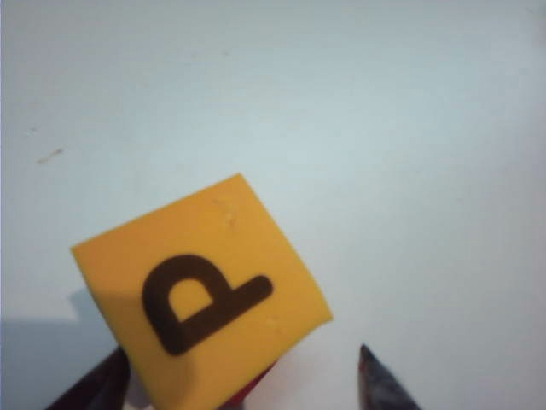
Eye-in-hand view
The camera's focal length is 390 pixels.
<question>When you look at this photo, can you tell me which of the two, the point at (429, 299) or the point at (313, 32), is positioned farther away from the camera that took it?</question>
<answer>The point at (313, 32).</answer>
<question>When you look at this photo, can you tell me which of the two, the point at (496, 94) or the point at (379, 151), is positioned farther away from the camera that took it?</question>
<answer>The point at (496, 94).</answer>
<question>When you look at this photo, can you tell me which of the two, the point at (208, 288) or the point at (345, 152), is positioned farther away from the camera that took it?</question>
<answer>The point at (345, 152).</answer>
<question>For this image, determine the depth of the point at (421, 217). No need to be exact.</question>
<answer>0.26 metres.</answer>
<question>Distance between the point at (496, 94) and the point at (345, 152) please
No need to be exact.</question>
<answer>0.17 metres.</answer>
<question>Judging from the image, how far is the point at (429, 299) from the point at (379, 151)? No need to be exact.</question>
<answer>0.10 metres.</answer>
